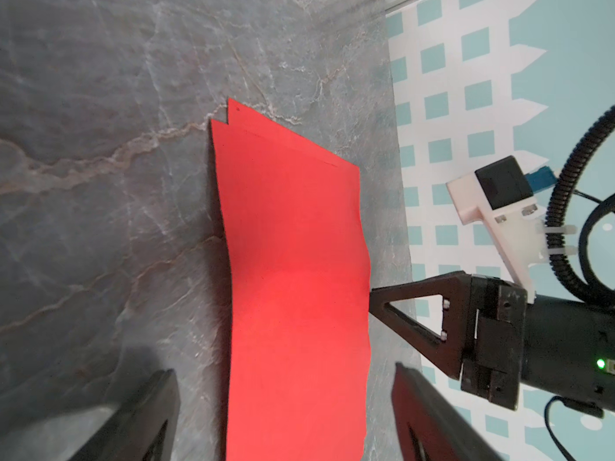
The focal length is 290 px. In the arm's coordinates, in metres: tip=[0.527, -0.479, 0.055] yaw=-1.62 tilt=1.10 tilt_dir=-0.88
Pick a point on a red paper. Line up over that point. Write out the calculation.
Red paper: at (288, 188)
Where the gripper would land: (210, 372)
Offset right in the picture ≈ 0.048 m
Offset up in the picture ≈ 0.079 m
Picture right, in the arm's axes = (cos(yaw), sin(yaw)) = (cos(-1.62), sin(-1.62)) = (-0.049, -0.999)
Picture up, in the arm's axes = (-sin(yaw), cos(yaw)) = (0.999, -0.049)
Move = offset right * picture right + offset up * picture up = 0.048 * (-0.049, -0.999) + 0.079 * (0.999, -0.049) = (0.077, -0.052) m
Goal = tip + move = (0.527, -0.479) + (0.077, -0.052) = (0.604, -0.531) m
Distance to move = sqrt(0.077^2 + (-0.052)^2) = 0.093 m
Lined up already (within 0.02 m)? 0.093 >= 0.02, so no
